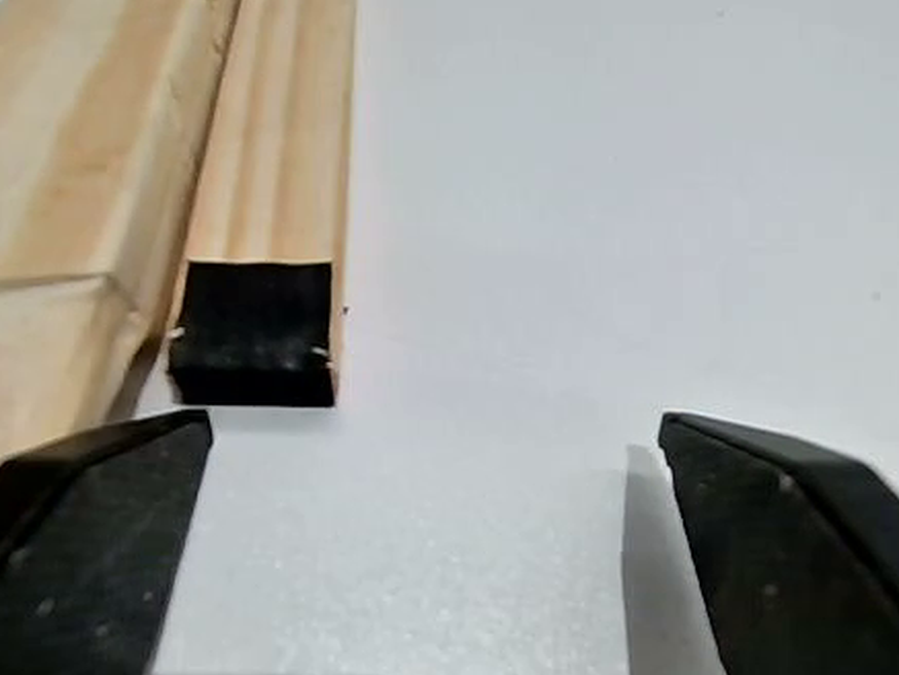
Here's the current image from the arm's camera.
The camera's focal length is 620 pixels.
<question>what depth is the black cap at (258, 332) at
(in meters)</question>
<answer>The distance from the camera to the black cap at (258, 332) is 0.102 m.</answer>
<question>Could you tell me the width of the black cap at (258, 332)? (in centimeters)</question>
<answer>For the black cap at (258, 332), the width is 2.4 cm.</answer>
